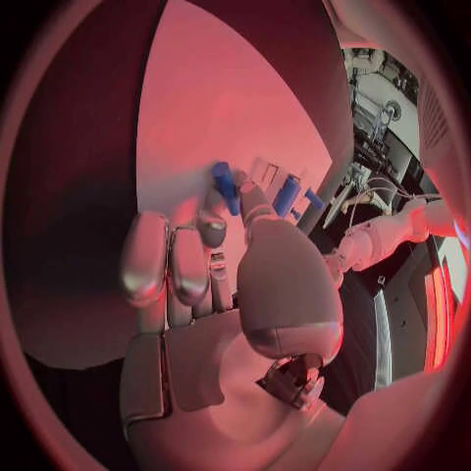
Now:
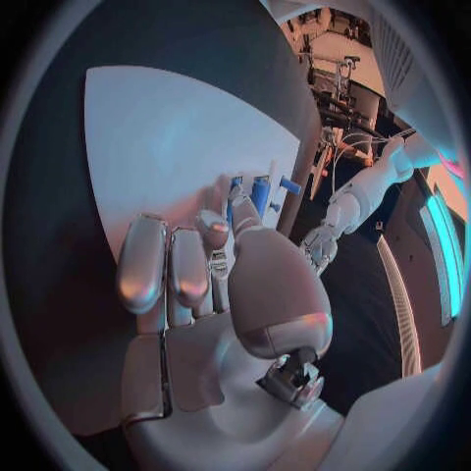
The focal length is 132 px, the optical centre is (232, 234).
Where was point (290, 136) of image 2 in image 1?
[325, 153]
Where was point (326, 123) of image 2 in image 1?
[357, 158]
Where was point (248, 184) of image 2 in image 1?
[281, 178]
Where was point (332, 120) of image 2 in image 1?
[363, 157]
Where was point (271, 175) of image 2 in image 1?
[302, 179]
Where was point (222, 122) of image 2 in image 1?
[275, 103]
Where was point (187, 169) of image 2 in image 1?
[234, 129]
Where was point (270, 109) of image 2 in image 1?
[315, 116]
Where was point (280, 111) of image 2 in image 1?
[323, 123]
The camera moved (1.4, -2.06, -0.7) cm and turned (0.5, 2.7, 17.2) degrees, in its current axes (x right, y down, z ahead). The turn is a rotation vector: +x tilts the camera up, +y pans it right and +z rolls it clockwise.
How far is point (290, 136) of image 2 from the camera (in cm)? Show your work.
Same point in image 1: (325, 153)
Lens distortion: too large to triangulate
Depth ~ 23.5 cm
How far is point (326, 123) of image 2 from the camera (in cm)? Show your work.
Same point in image 1: (357, 158)
Lens distortion: too large to triangulate
Depth ~ 49.0 cm
